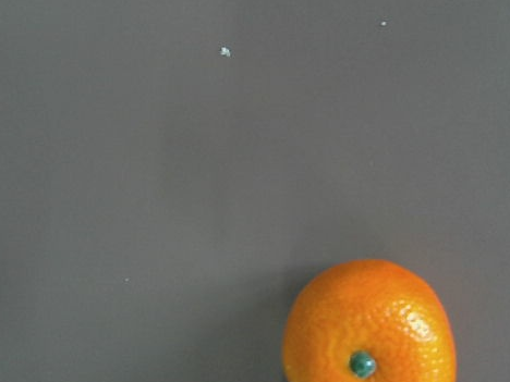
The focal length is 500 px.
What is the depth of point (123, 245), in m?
0.278
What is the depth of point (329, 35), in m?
0.255
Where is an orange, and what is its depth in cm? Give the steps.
Position in the image: (368, 345)
Edge pixels: (283, 337), (452, 337)
Size in pixels = 452 − 283 = 169 px
True size ≈ 6.7 cm
Distance = focal length × true size / size in pixels = 500 × 6.7 / 169 = 19.8 cm
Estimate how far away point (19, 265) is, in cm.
29.2
